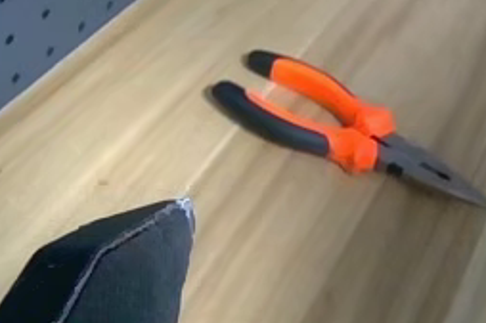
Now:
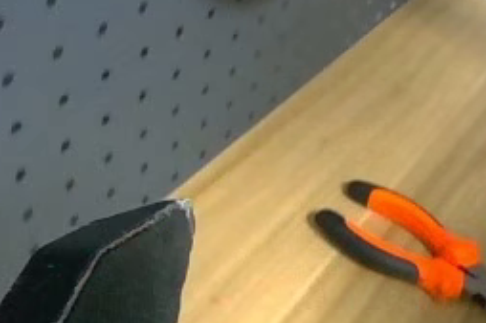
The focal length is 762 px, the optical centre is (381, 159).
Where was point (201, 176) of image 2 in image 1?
[82, 51]
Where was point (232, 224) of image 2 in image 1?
[120, 101]
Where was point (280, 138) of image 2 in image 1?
[171, 8]
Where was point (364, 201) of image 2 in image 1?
[266, 72]
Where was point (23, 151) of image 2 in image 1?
out of view
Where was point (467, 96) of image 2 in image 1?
out of view
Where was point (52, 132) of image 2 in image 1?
out of view
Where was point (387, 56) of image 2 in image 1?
out of view
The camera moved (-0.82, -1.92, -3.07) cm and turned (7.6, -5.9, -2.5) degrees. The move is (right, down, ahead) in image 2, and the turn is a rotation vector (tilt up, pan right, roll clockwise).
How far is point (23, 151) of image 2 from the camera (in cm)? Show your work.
Same point in image 1: out of view, so can't triangulate
Depth by eye: about 31.2 cm
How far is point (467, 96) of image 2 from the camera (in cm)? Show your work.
Same point in image 1: out of view, so can't triangulate
Depth by eye: about 56.7 cm
